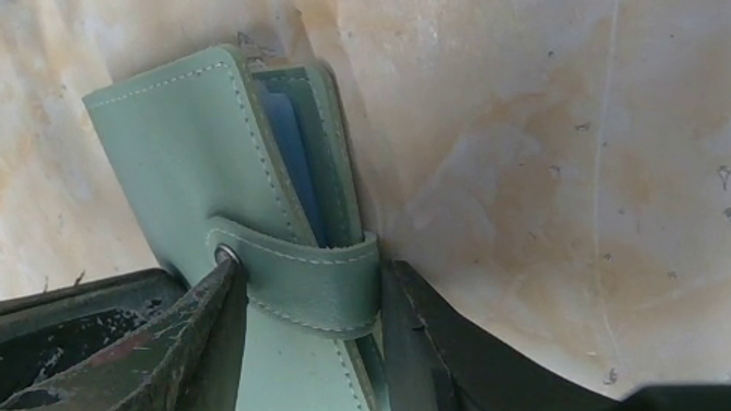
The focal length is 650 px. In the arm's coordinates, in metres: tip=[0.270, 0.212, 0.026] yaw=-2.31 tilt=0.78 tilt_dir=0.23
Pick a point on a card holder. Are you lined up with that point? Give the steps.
Card holder: at (218, 131)
Where the gripper would land if lowered straight down: (315, 271)
Gap right in the picture ≈ -0.024 m
Gap up in the picture ≈ 0.029 m
Picture right, in the arm's axes = (cos(yaw), sin(yaw)) = (cos(-2.31), sin(-2.31)) = (-0.674, -0.739)
Picture up, in the arm's axes = (-sin(yaw), cos(yaw)) = (0.739, -0.674)
Move = gap right × picture right + gap up × picture up = -0.024 × (-0.674, -0.739) + 0.029 × (0.739, -0.674) = (0.038, -0.002) m
New position = tip + move = (0.270, 0.212) + (0.038, -0.002) = (0.308, 0.210) m
Distance to move = √(0.038² + (-0.002)²) = 0.038 m
Lined up (within 0.02 m)? 0.038 ≥ 0.02, so no
